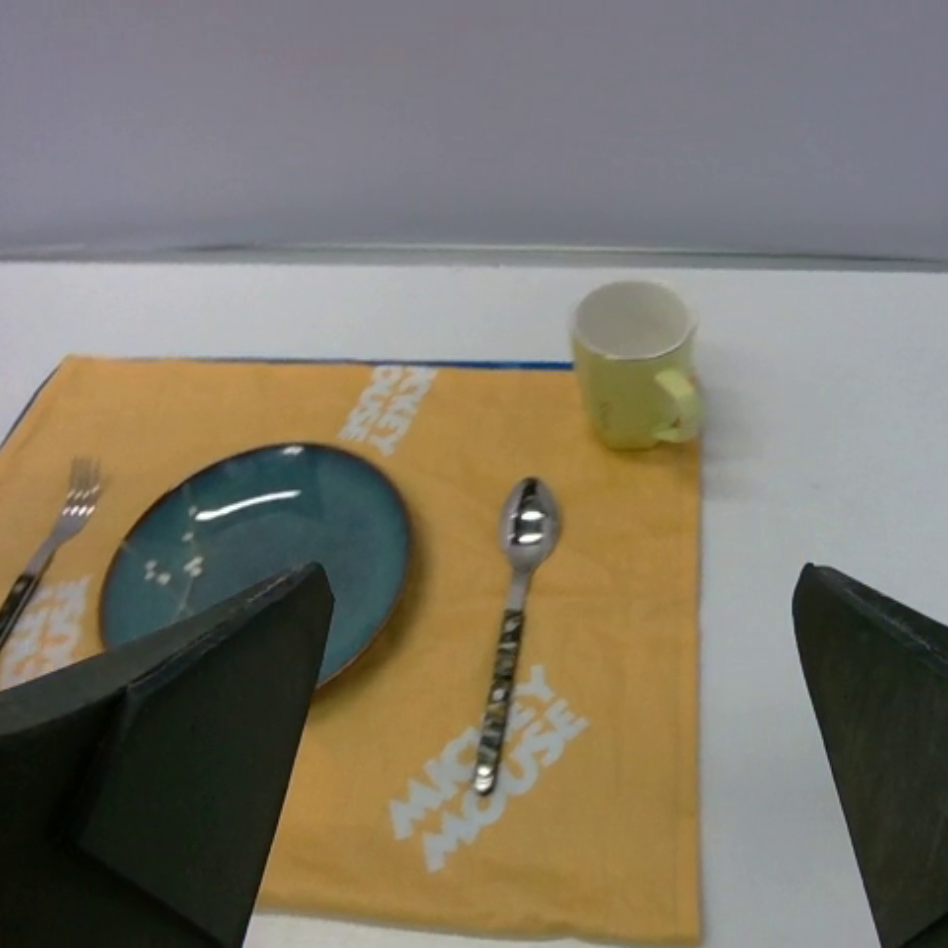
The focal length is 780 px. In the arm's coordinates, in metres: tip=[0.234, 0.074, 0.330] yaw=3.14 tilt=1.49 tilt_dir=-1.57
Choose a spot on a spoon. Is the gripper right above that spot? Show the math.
Spoon: at (530, 514)
Where the gripper would land: (608, 874)
Error right in the image ≈ -0.045 m
Error up in the image ≈ 0.220 m
Image right, in the arm's axes = (cos(yaw), sin(yaw)) = (cos(3.14), sin(3.14)) = (-1.000, 0.002)
Image up, in the arm's axes = (-sin(yaw), cos(yaw)) = (-0.002, -1.000)
Move = error right × image right + error up × image up = -0.045 × (-1.000, 0.002) + 0.220 × (-0.002, -1.000) = (0.045, -0.220) m
New position = tip + move = (0.234, 0.074) + (0.045, -0.220) = (0.279, -0.146) m
Length of the move = √(0.045² + (-0.220)²) = 0.225 m
Lined up (within 0.02 m)? 0.225 ≥ 0.02, so no
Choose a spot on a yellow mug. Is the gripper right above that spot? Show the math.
Yellow mug: at (631, 326)
Where the gripper would land: (608, 874)
Error right in the image ≈ 0.029 m
Error up in the image ≈ 0.335 m
Image right, in the arm's axes = (cos(yaw), sin(yaw)) = (cos(3.14), sin(3.14)) = (-1.000, 0.002)
Image up, in the arm's axes = (-sin(yaw), cos(yaw)) = (-0.002, -1.000)
Move = error right × image right + error up × image up = 0.029 × (-1.000, 0.002) + 0.335 × (-0.002, -1.000) = (-0.030, -0.335) m
New position = tip + move = (0.234, 0.074) + (-0.030, -0.335) = (0.204, -0.261) m
Length of the move = √((-0.030)² + (-0.335)²) = 0.336 m
Lined up (within 0.02 m)? 0.336 ≥ 0.02, so no
